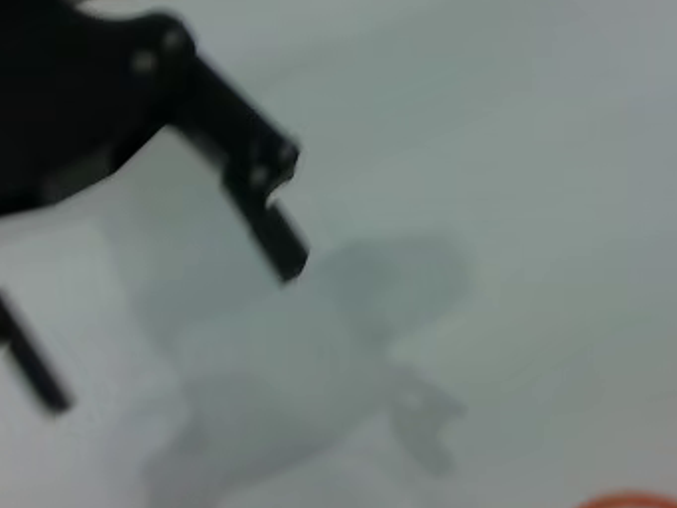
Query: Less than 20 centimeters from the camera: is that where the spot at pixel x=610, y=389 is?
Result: No.
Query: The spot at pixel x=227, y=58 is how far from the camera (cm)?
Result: It's about 63 centimeters away.
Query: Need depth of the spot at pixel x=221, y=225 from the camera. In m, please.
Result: 0.51 meters, roughly.
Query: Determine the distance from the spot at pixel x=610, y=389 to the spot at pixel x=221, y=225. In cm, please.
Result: They're about 19 centimeters apart.
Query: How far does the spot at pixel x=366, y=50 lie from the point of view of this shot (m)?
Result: 0.61 meters.
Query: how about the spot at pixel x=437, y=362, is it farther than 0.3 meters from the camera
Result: Yes.
